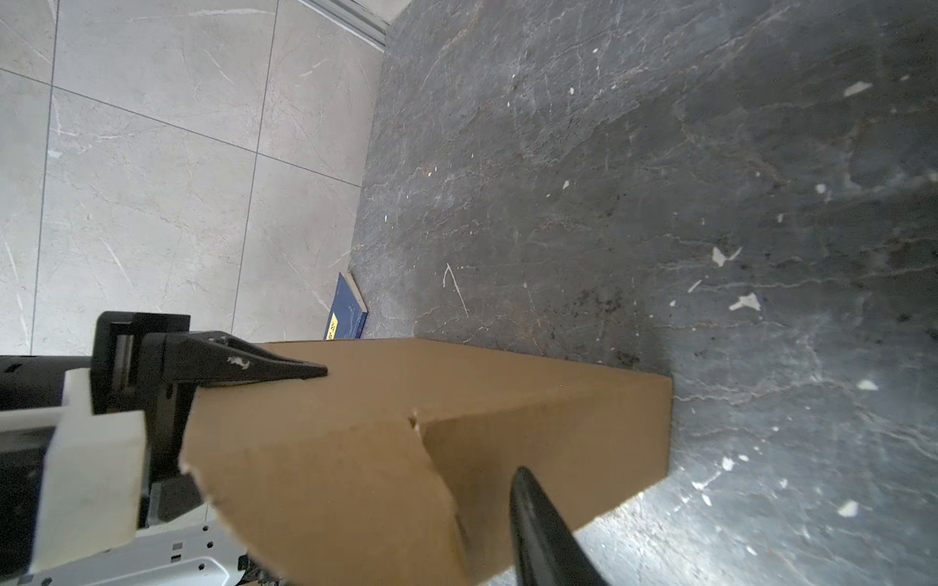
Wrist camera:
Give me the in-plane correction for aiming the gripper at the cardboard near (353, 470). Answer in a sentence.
Aligning the claw with the cardboard near (353, 470) in the gripper's frame takes 2.1 centimeters to the left and 1.8 centimeters up.
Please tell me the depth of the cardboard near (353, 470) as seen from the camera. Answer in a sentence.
The distance from the camera to the cardboard near (353, 470) is 7.7 centimeters.
